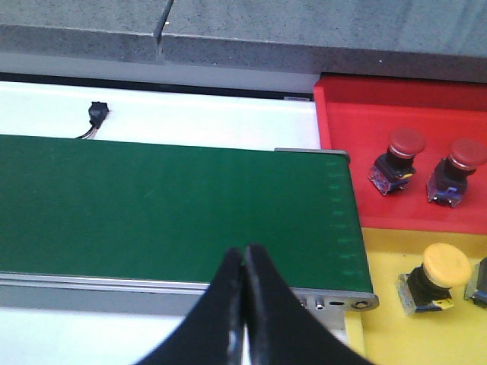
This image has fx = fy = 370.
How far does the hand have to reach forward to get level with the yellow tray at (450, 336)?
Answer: 17.0 centimeters
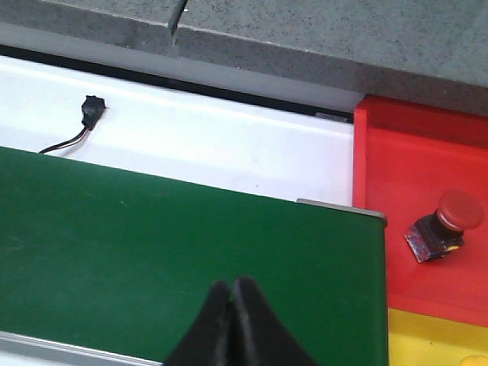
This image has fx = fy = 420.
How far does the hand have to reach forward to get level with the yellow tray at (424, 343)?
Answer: 21.2 centimeters
